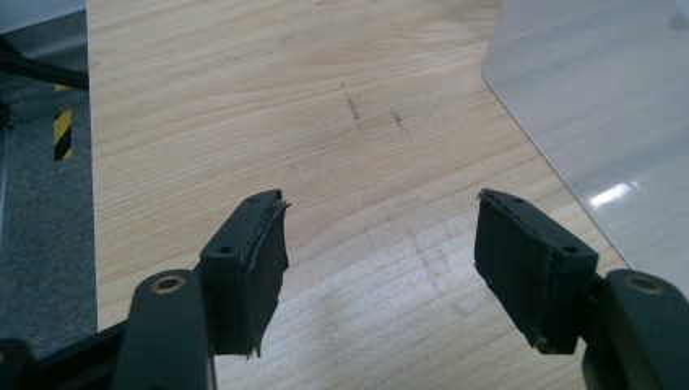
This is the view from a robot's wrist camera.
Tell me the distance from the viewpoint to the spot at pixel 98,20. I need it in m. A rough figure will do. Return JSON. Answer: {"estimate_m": 0.26}
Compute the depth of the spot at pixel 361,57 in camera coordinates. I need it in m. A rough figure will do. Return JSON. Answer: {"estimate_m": 0.22}
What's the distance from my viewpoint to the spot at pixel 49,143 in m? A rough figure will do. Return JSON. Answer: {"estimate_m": 1.00}
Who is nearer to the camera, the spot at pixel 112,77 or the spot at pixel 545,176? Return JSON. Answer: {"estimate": "spot at pixel 545,176"}
